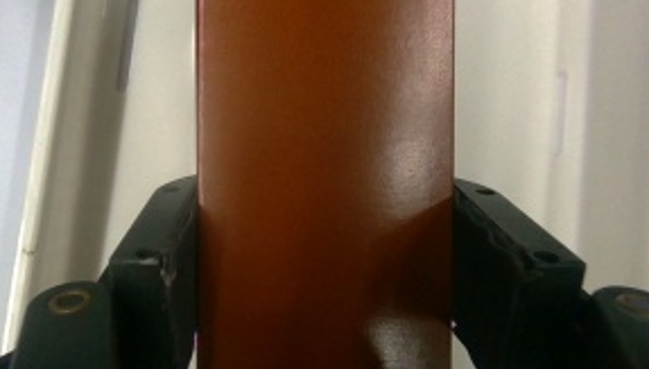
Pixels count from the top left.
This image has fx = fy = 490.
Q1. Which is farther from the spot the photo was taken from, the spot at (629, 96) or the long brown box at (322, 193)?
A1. the spot at (629, 96)

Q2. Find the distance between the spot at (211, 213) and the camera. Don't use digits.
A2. three inches

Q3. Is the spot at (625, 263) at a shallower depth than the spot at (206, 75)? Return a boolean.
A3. false

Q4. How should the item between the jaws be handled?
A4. Keep a steady, gentle grip on both sides, as its smooth surface might slip.

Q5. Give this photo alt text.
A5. A glossy reddish-brown object sits between two black gripper fingers against a pale background.

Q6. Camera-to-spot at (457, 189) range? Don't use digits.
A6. four inches

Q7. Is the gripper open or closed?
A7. Its fingers are spread apart, with their tips against the sides of a wide object.

